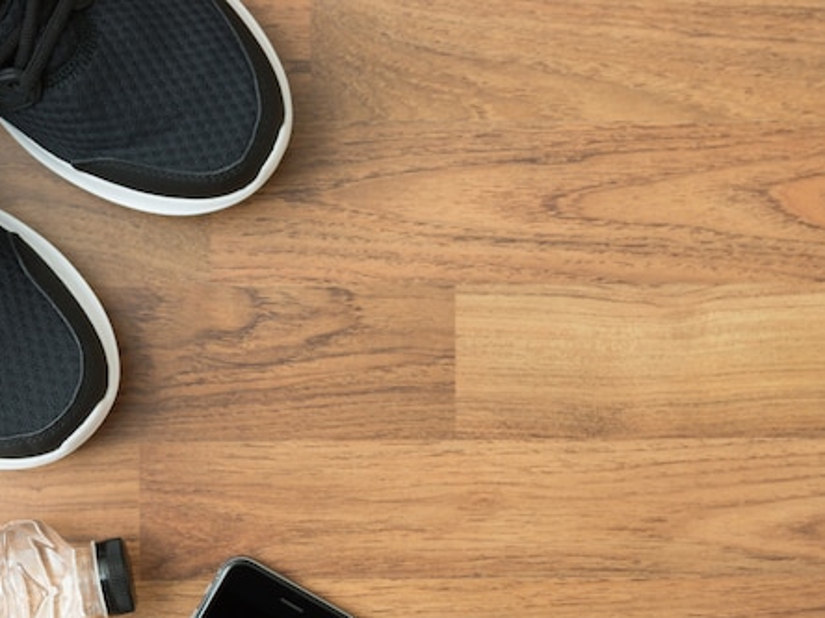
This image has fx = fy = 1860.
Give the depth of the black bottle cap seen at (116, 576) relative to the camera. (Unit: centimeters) 72.7
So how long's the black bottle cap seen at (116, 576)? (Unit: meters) 0.029
